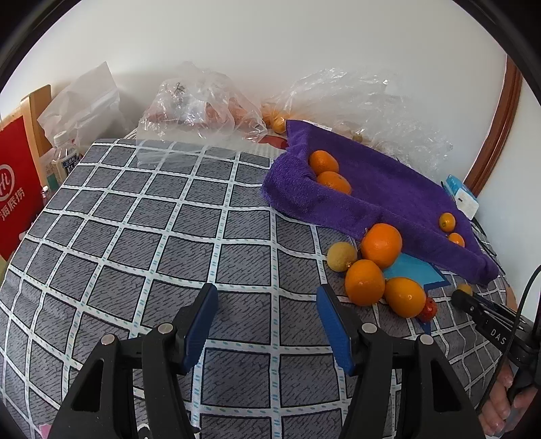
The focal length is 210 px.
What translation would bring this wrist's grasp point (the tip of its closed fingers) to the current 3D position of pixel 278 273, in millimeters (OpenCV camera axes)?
(8, -7, 16)

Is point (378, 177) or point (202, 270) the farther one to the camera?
point (378, 177)

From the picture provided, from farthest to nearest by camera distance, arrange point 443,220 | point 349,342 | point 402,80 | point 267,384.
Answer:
point 402,80, point 443,220, point 267,384, point 349,342

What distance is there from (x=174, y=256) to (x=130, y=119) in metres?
0.508

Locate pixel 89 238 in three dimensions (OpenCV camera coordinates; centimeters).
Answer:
(-14.6, 0.3, 12.5)

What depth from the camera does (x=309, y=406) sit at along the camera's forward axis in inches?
3.43

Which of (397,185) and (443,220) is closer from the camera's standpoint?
(443,220)

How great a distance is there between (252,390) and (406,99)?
608mm

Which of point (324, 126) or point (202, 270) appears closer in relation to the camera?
point (202, 270)

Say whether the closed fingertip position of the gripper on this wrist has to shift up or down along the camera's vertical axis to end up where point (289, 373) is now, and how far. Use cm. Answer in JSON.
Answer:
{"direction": "down", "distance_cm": 4.6}

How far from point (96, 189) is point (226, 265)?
0.165 m

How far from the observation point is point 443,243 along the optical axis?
0.592 ft

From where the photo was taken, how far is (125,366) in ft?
0.181

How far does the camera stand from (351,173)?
29.1 cm

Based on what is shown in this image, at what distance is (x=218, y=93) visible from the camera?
0.266m

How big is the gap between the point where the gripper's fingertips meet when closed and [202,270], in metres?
0.046

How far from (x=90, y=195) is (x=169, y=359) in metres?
0.192

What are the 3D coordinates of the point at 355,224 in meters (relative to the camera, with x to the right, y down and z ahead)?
(0.084, -0.010, 0.186)

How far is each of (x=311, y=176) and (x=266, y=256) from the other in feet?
0.281

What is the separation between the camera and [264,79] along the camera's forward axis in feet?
1.172

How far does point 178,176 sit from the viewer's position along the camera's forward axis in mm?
199

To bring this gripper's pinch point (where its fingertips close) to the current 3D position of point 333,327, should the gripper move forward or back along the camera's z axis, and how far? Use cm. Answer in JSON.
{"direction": "back", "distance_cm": 4.7}

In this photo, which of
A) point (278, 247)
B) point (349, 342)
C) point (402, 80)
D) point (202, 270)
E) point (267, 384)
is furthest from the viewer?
point (402, 80)

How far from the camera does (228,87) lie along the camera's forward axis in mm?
288

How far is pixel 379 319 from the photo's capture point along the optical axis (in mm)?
138

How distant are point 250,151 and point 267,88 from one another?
0.220 m

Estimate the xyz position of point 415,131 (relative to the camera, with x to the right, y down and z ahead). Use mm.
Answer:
(337, -233, 338)
